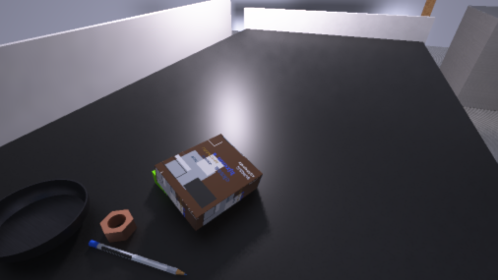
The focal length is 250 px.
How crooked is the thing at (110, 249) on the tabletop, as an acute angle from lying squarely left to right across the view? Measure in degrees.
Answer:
17
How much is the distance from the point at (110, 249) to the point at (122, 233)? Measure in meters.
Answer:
0.02
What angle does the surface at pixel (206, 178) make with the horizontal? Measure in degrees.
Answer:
16
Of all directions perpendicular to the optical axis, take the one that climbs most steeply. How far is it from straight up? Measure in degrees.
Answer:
34
